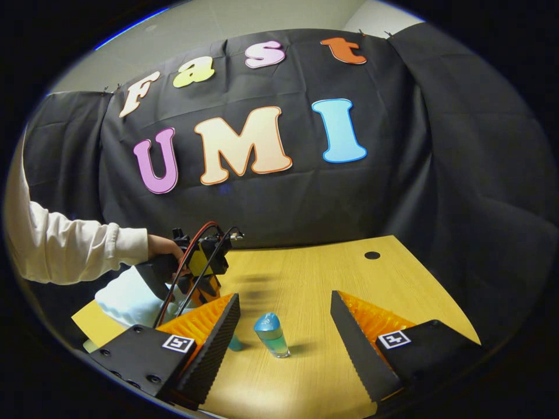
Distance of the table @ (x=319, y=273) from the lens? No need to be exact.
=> 548 mm.
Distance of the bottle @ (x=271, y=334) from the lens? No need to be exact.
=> 215 mm.
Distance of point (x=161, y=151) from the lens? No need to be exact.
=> 682 mm.
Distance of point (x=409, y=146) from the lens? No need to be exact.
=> 582 mm.
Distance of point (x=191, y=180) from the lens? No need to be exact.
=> 719 mm.
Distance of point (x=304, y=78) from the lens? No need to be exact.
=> 583 mm.
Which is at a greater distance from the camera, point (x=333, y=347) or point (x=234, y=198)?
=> Point (x=234, y=198).
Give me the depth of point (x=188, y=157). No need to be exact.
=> 696 mm.
